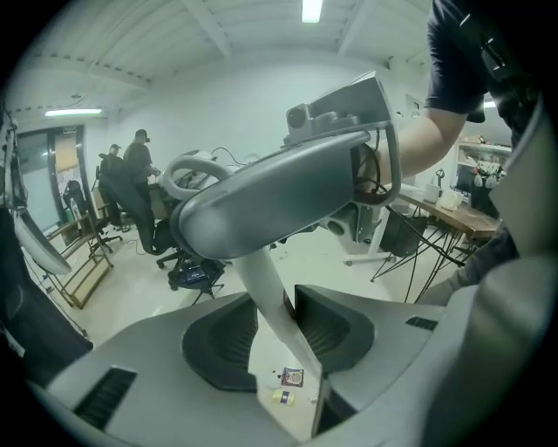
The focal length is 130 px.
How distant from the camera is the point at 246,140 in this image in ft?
5.630

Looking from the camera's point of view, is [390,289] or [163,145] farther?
[163,145]

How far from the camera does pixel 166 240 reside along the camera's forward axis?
737mm

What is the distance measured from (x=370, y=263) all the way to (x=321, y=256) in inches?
20.57

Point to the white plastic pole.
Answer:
(264, 293)

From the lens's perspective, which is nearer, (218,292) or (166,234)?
(166,234)

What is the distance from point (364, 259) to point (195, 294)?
1538 mm

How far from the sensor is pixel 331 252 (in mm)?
1325

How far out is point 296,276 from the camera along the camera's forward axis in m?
1.056

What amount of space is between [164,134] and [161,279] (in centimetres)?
241.0

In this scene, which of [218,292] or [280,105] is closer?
[218,292]

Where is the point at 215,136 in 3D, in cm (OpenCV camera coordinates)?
(-89.4, -124.3, 171.0)

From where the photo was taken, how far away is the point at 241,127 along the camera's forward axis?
5.414ft

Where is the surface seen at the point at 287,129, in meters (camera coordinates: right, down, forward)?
(0.175, -1.241, 1.627)

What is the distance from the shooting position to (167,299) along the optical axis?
75.9 centimetres

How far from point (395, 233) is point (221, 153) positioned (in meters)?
2.460

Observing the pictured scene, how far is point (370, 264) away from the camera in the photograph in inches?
43.08

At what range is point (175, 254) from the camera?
3.518 ft
